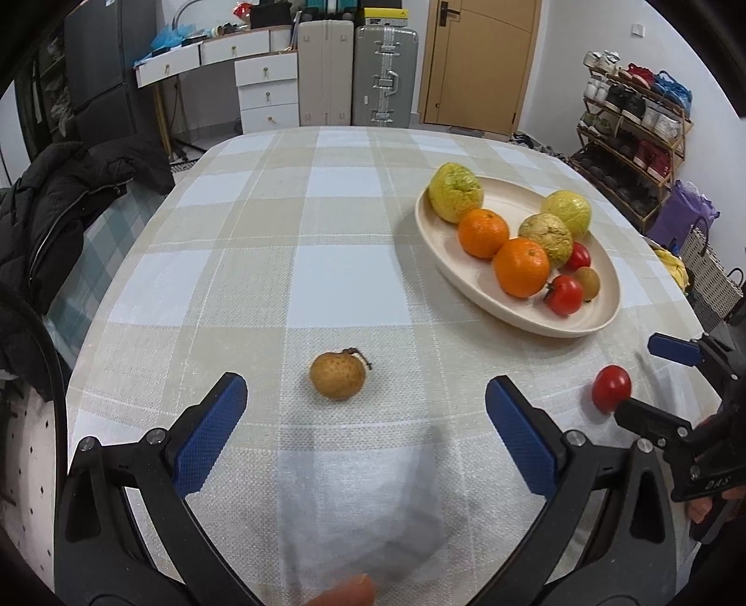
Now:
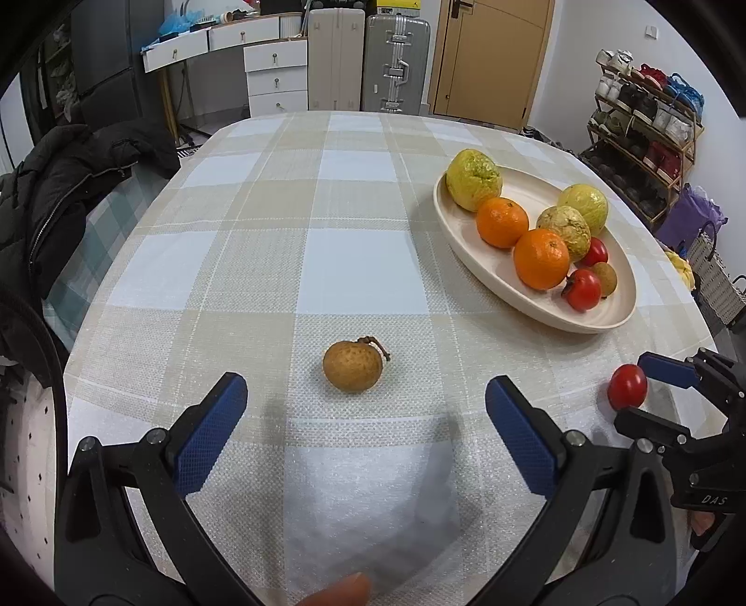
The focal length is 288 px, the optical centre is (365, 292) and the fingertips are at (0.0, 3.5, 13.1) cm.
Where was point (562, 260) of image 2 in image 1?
[541, 268]
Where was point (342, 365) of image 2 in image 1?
[327, 374]
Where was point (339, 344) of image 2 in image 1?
[324, 355]
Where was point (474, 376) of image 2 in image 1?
[455, 382]
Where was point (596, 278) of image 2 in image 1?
[577, 283]
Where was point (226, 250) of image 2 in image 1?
[220, 268]
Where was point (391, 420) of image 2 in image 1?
[376, 425]
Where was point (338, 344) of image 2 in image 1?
[323, 355]
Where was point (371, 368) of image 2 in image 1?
[354, 376]
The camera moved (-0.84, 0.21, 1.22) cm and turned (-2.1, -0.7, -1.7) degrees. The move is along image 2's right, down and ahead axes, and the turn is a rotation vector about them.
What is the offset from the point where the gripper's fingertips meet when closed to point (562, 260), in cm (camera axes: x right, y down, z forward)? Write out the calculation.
Match in image 1: (541, 268)
Lens distortion: too large to triangulate
Depth ≈ 18.1 cm
Right of the camera ≈ 15.0 cm
Down from the camera ≈ -2.4 cm
Offset = (right, down, depth) − fingertips = (15.0, -2.4, 18.1) − (0.0, 3.5, 13.1) = (15.0, -5.9, 5.0) cm
Between the fingers? no
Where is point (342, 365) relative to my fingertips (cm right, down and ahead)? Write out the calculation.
Match in image 1: (327, 374)
Lens distortion: too large to triangulate
Depth ≈ 13.8 cm
Right of the camera = (x − centre x) × depth ÷ focal length = (342 − 365) × 13.8 ÷ 288 = -1.1 cm
Down from the camera = (y − centre y) × depth ÷ focal length = (365 − 292) × 13.8 ÷ 288 = 3.5 cm
Offset = (right, down, depth) − fingertips = (-1.1, 3.5, 13.8) − (0.0, 3.5, 13.1) = (-1.1, 0.0, 0.7) cm
Between the fingers? maybe
